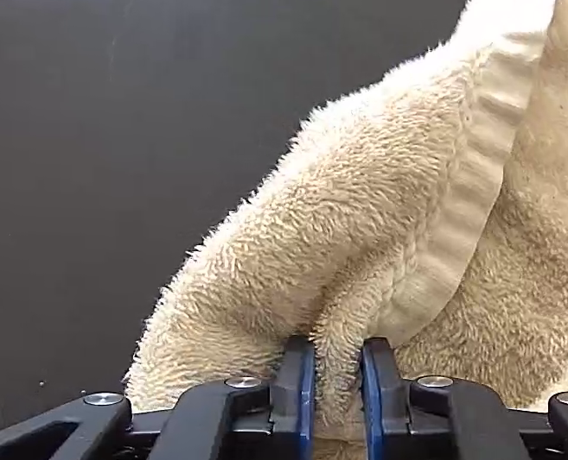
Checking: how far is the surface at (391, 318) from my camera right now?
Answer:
About 5.8 inches
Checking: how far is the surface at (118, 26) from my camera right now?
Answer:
About 9.4 inches
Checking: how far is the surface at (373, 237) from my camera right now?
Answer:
About 5.8 inches
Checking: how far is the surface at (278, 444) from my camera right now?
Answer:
About 3.9 inches
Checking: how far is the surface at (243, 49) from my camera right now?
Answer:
About 9.5 inches
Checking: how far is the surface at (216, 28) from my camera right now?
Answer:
About 9.6 inches
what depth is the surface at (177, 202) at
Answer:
About 8.2 inches
